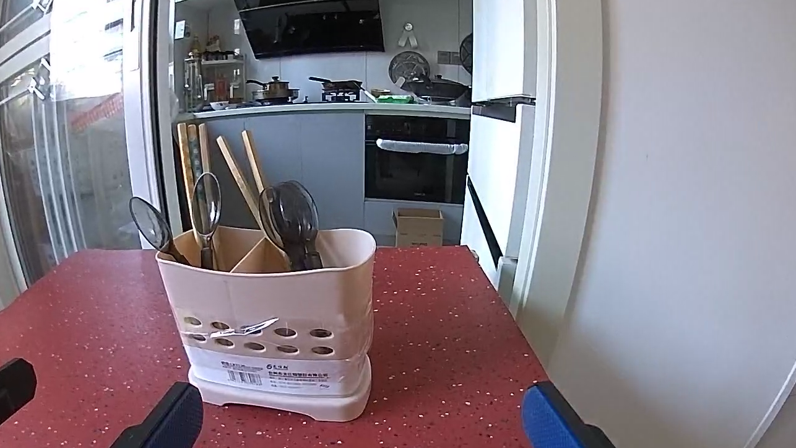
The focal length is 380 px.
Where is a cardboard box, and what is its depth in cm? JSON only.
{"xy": [418, 227], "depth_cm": 182.3}
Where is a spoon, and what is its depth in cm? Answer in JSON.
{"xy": [153, 219], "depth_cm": 24.6}
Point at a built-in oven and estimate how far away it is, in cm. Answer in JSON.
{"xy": [414, 157], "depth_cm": 184.3}
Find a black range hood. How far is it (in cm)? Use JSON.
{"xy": [311, 14], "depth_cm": 193.6}
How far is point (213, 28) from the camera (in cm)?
209.9
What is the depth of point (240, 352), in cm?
26.0
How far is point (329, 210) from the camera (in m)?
2.044
